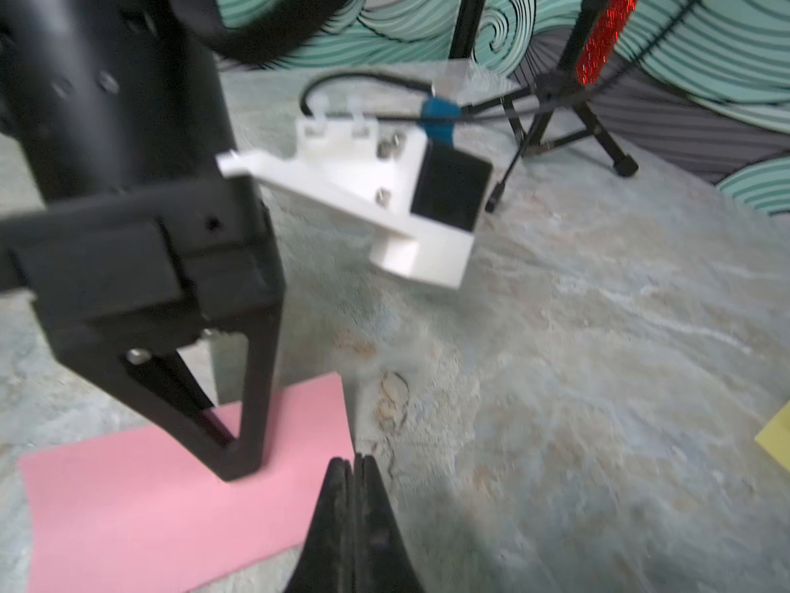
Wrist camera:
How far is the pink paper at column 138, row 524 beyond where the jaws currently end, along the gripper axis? Approx. 1.2 cm.
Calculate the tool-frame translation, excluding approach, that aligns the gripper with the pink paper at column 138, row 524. You'd move 7.8 cm to the left and 3.9 cm down.
